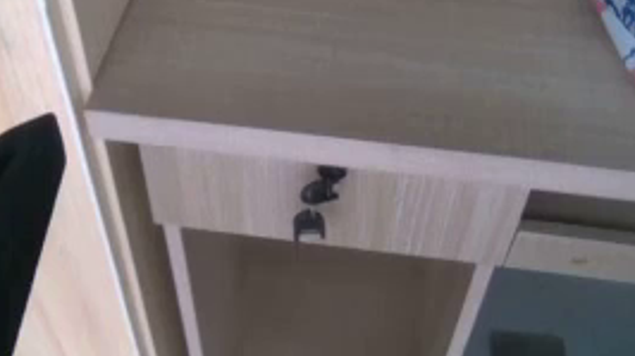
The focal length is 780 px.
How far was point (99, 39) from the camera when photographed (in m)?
0.528

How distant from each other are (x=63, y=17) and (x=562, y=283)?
3.127 feet

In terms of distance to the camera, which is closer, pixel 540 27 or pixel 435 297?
pixel 540 27

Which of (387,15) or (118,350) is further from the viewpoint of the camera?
(118,350)

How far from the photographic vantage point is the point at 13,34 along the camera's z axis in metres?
0.472

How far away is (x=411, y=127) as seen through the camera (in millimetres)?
522

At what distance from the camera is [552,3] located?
2.002ft

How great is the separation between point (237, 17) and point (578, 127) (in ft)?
0.837

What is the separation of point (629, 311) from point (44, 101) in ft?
3.197

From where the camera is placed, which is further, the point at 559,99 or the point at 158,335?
the point at 158,335

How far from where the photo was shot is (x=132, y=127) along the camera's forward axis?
523mm

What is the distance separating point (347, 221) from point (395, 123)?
0.328 ft

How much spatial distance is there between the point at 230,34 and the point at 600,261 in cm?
32.4

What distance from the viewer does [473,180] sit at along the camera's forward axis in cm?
52.2

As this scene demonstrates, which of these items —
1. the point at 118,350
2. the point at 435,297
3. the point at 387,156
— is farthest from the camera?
the point at 435,297

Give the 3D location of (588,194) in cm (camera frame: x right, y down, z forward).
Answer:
(17.8, 1.2, 52.3)

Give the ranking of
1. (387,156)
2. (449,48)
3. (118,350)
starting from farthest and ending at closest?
1. (118,350)
2. (449,48)
3. (387,156)

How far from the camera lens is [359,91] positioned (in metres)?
0.542

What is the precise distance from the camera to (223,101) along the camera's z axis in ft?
1.733

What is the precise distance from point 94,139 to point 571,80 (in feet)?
1.113

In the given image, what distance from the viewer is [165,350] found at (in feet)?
2.708

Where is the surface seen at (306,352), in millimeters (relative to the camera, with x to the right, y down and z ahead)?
(-14, 227, 1017)

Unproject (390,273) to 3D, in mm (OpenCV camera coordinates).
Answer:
(100, 134, 1090)
